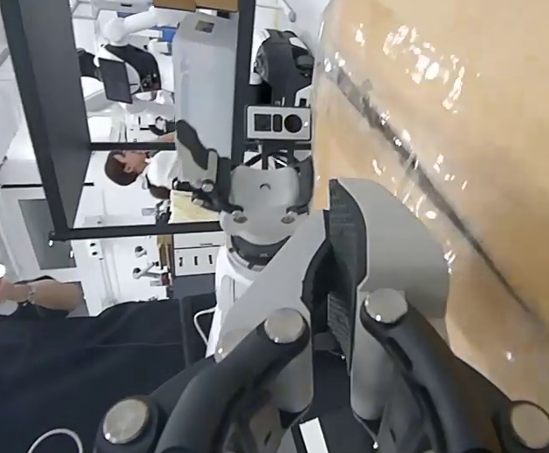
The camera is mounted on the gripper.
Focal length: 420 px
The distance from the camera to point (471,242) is 13.2cm.
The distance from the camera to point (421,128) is 15.0cm.
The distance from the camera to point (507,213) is 11.4cm.
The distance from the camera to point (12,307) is 83.3cm.
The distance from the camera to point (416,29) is 14.7cm.
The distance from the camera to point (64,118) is 81.0cm.
